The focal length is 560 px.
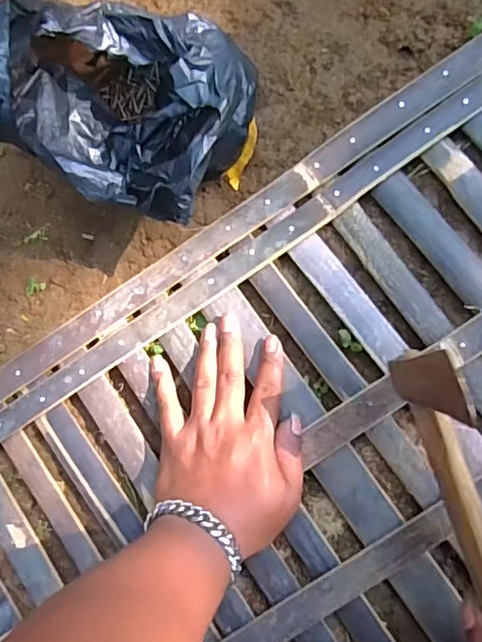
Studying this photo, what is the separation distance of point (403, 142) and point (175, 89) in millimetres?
198

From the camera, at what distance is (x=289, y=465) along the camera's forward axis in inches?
16.65

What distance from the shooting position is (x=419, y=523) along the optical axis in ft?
1.439

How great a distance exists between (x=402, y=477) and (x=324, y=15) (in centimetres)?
40.0

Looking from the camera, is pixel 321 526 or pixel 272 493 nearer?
pixel 272 493

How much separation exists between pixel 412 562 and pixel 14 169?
0.465 m

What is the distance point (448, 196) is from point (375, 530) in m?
0.274

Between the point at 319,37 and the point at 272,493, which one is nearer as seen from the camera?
the point at 272,493

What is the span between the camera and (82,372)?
45.3cm

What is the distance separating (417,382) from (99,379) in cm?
24.8

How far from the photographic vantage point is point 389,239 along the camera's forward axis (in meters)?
0.480

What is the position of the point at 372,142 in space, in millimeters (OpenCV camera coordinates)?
(107, -148, 468)

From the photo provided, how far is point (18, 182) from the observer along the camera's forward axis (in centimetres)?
48.4

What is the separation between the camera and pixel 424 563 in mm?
443

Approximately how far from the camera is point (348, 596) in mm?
436

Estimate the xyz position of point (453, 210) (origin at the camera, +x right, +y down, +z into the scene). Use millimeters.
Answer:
(173, -92, 480)

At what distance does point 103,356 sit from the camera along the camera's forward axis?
1.496ft

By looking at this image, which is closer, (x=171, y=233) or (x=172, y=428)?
(x=172, y=428)

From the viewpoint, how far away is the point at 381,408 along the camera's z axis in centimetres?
44.7

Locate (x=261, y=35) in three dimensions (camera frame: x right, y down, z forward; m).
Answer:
(0.017, -0.258, 0.496)

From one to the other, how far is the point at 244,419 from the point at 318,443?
0.202 ft
